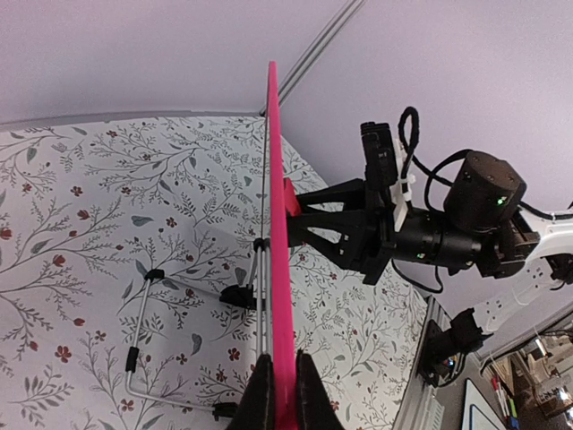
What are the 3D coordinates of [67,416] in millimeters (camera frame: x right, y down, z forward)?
(-195, 185, 183)

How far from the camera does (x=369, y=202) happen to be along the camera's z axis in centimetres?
27.6

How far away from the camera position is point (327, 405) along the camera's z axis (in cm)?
6.3

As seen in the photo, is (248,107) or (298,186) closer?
(298,186)

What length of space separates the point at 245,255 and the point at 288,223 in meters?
0.195

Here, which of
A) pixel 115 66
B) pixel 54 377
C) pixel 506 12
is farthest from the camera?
pixel 506 12

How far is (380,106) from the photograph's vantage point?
0.745 m

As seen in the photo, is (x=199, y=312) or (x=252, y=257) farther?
(x=252, y=257)

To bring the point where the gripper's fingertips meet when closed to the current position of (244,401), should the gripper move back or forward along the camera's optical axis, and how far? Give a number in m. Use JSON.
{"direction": "back", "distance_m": 0.029}

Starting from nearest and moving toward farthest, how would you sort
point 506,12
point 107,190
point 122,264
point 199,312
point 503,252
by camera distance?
point 503,252, point 122,264, point 199,312, point 107,190, point 506,12

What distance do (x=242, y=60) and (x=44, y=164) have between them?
481 mm

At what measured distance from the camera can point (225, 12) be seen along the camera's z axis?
0.484 m

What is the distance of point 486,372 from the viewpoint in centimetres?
70.5

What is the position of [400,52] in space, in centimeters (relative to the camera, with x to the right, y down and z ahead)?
(30.3, -41.1, 68.0)

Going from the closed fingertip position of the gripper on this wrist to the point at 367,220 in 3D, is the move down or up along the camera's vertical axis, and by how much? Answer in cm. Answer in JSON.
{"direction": "up", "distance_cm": 4.3}

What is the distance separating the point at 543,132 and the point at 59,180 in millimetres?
960

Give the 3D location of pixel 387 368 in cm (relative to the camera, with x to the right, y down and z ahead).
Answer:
(18.6, 28.4, 47.9)

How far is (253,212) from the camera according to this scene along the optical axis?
0.544 m

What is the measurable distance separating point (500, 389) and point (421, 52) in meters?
1.034

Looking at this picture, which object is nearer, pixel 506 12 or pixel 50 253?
pixel 50 253

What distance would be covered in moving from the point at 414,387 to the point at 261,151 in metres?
0.612

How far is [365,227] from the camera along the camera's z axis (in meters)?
0.258

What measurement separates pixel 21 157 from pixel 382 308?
0.690 m

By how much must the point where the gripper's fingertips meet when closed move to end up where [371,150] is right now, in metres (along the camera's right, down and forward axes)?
(0.067, -0.099, 0.133)

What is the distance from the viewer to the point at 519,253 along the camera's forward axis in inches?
10.45

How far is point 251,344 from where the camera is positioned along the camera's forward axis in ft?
1.196

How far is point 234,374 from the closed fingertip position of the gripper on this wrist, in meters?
0.275
